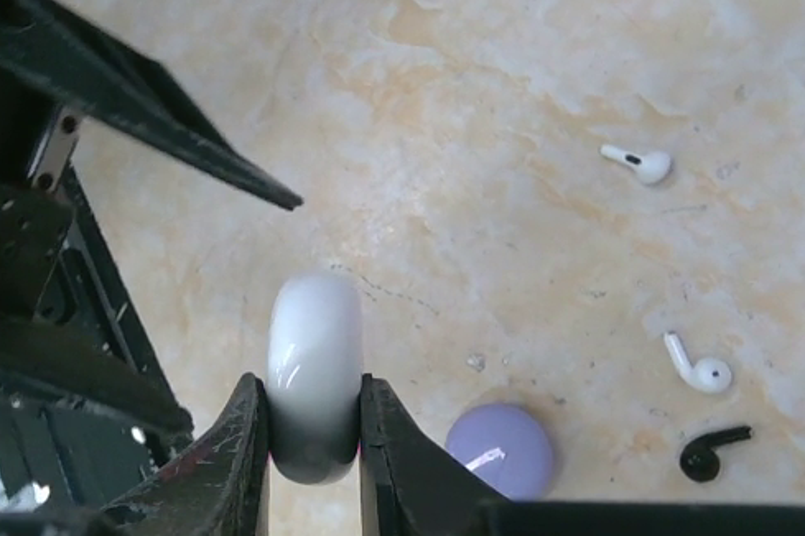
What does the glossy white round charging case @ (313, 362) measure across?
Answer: 1.9 centimeters
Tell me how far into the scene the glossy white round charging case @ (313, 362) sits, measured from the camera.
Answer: 12.8 centimeters
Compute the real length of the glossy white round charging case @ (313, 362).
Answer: 4.6 centimeters
